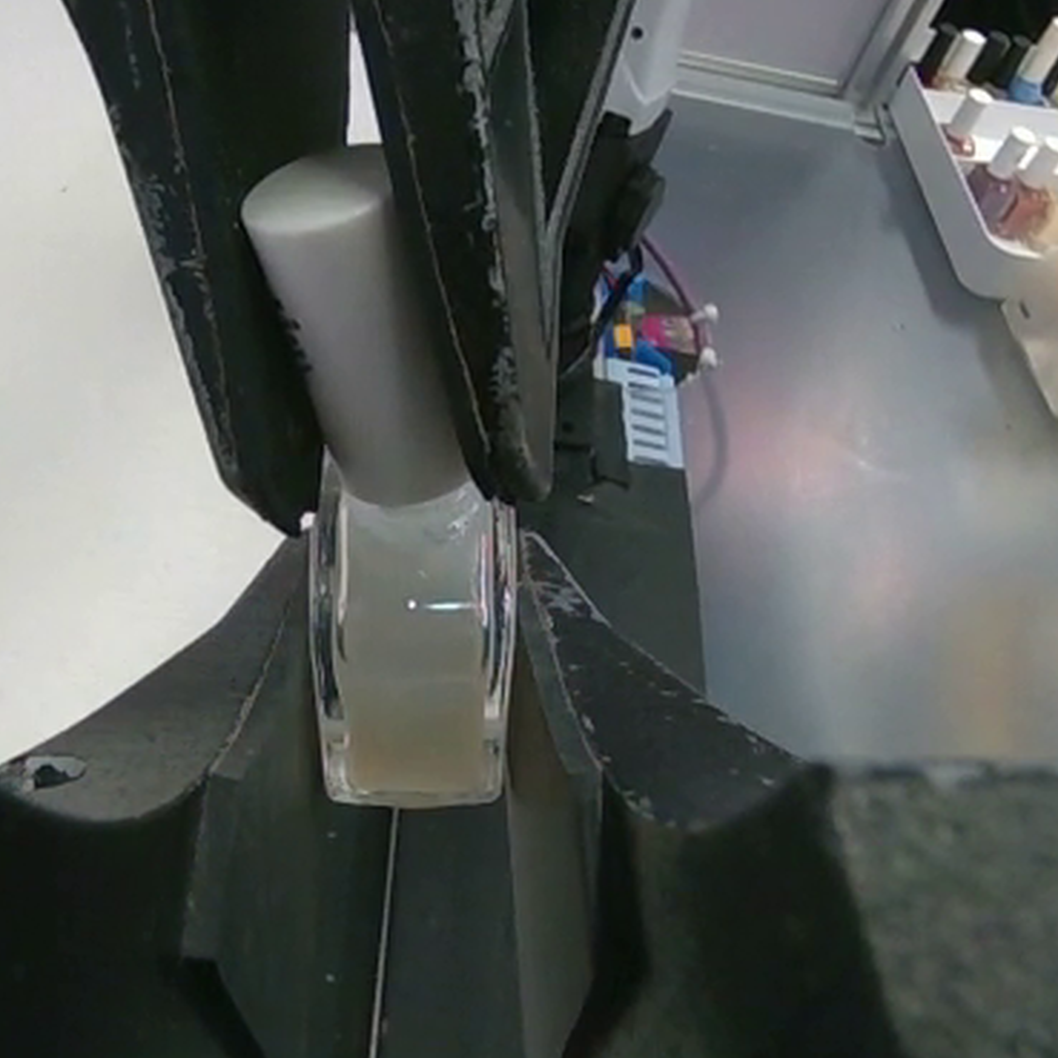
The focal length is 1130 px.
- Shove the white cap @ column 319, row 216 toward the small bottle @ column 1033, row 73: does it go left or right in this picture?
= right
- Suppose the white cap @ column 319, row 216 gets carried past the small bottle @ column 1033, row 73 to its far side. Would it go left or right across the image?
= right
